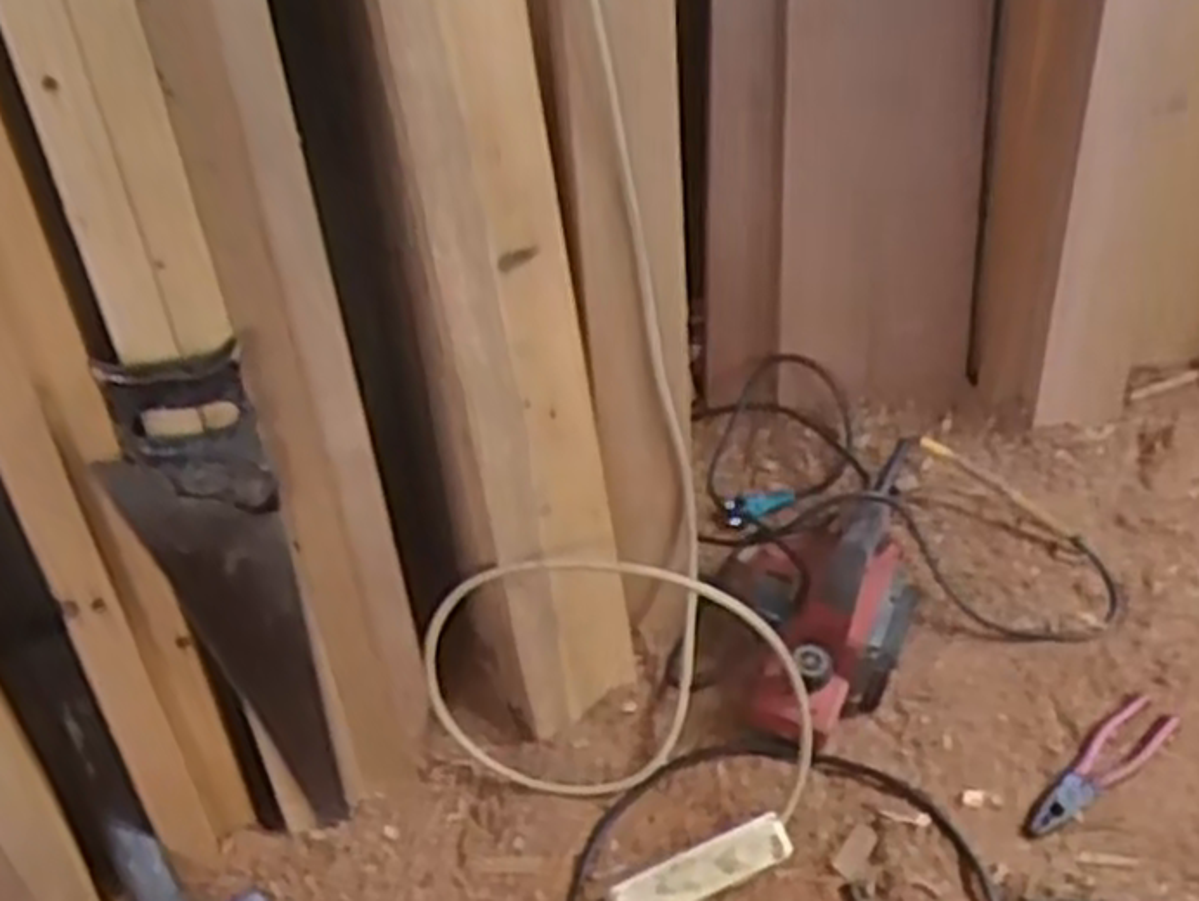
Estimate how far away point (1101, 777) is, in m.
1.153
